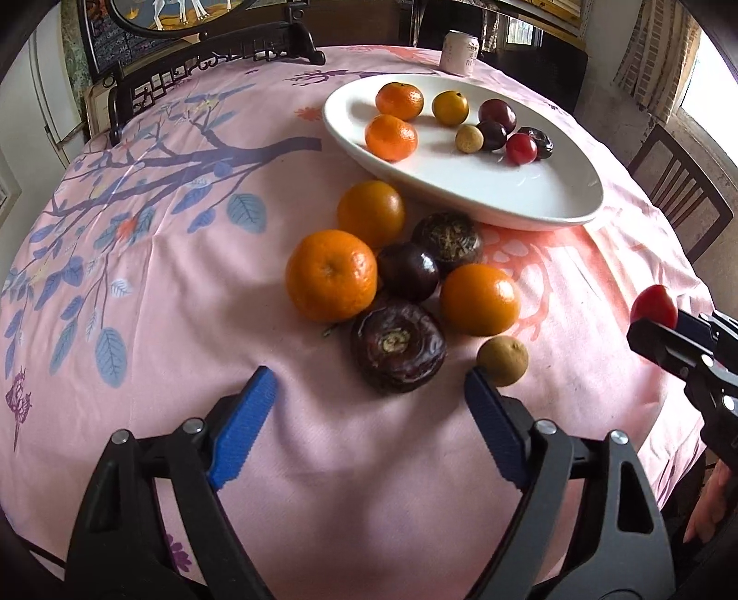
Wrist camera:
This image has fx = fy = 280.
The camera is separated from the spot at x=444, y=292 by 12.7 cm.
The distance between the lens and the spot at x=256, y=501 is 8.7 cm.
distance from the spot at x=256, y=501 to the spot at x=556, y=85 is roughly 167.6 cm
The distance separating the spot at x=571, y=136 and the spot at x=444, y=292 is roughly 38.1 cm.
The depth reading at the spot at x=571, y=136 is 28.8 cm.
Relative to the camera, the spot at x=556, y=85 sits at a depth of 88.2 cm.
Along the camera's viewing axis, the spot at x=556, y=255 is 16.8 cm out.
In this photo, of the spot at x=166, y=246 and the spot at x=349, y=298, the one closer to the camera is the spot at x=349, y=298.
